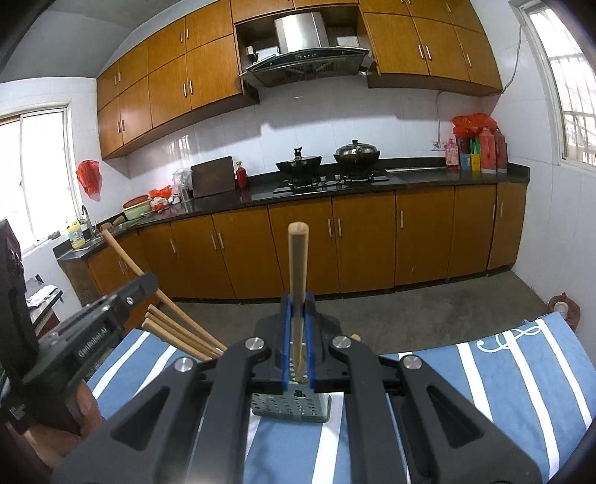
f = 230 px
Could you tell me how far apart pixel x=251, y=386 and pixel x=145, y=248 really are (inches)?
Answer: 77.0
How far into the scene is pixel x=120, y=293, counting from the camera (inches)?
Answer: 5.2
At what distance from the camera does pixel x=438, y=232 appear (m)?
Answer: 1.261
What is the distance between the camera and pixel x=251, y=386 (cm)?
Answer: 6.1
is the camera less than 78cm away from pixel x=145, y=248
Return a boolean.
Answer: False
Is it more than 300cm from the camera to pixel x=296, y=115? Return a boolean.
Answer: False
